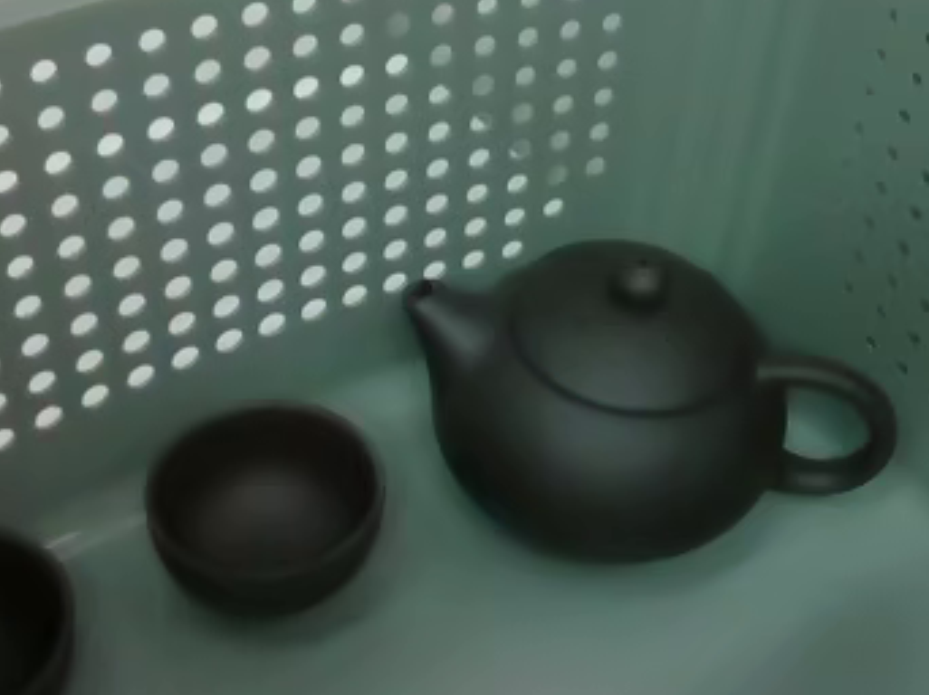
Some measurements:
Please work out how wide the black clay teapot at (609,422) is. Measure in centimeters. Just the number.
8.5
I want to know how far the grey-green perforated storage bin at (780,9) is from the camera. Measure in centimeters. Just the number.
38.7
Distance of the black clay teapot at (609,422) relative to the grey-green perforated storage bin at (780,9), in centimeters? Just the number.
10.7
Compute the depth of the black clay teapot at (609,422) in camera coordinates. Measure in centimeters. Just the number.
35.2
